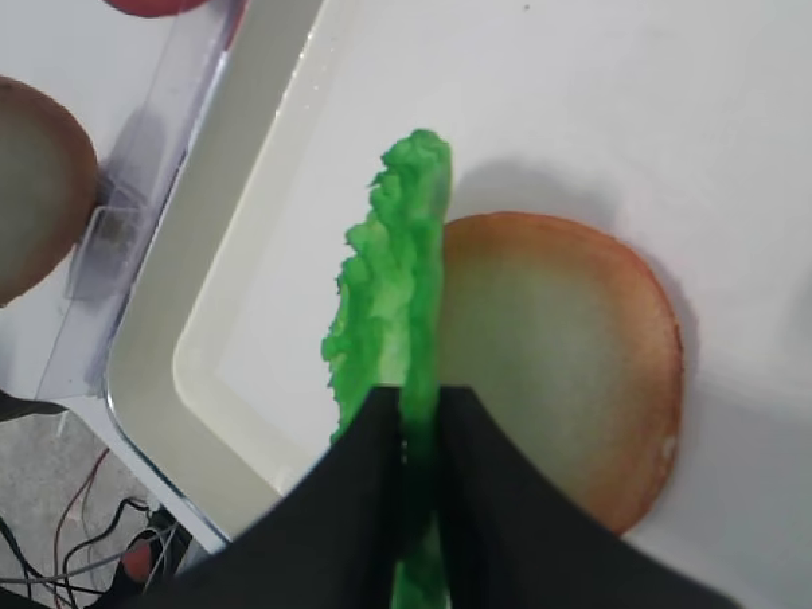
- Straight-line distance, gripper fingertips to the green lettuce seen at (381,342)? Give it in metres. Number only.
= 0.020
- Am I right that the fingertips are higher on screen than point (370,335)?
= no
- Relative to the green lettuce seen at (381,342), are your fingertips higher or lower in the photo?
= lower
